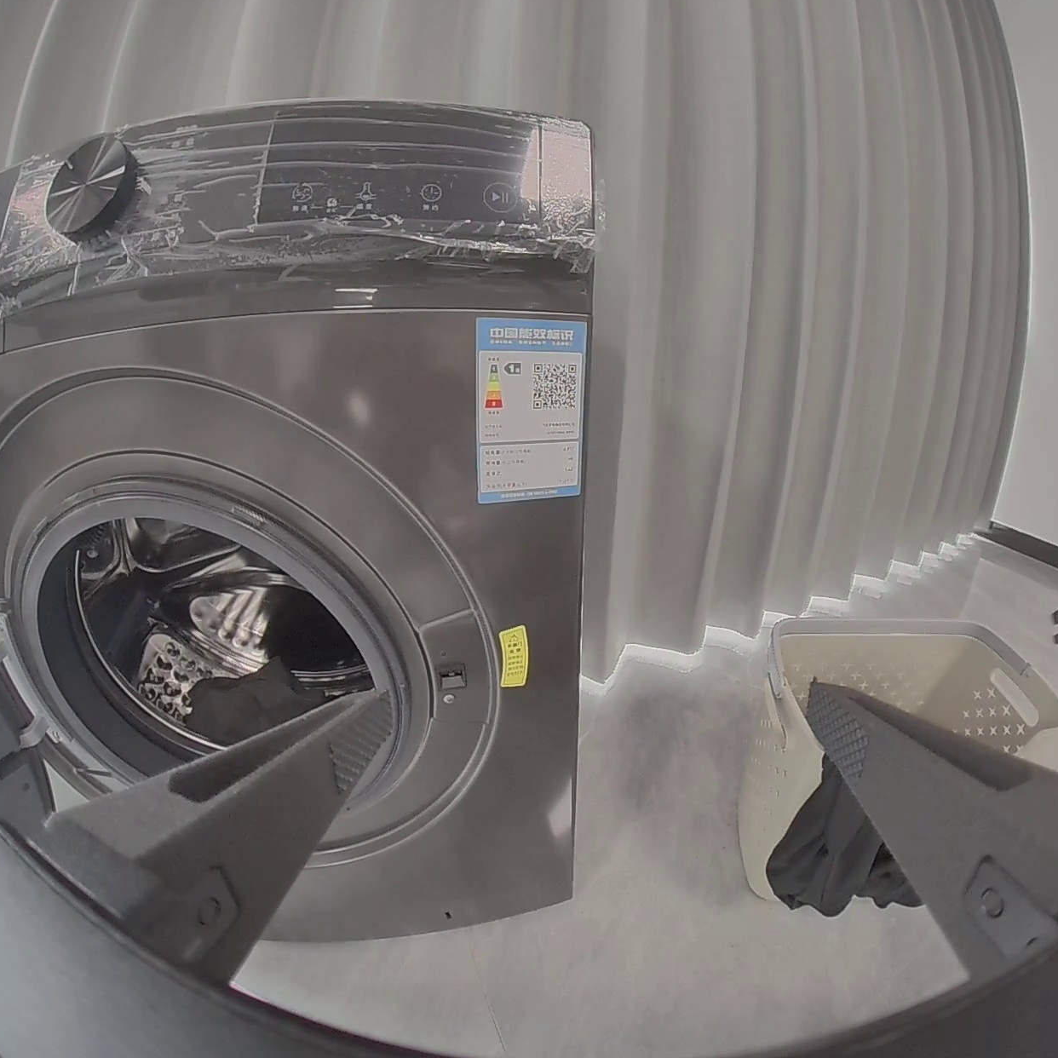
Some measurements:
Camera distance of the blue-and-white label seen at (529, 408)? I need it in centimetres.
26cm
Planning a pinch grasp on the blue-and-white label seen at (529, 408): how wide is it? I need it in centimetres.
6cm
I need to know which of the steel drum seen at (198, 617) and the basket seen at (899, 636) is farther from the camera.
The basket
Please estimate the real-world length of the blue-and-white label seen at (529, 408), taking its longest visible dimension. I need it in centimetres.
11cm
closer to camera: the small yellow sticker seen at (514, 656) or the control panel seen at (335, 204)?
The control panel
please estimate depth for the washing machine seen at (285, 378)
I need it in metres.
0.21m
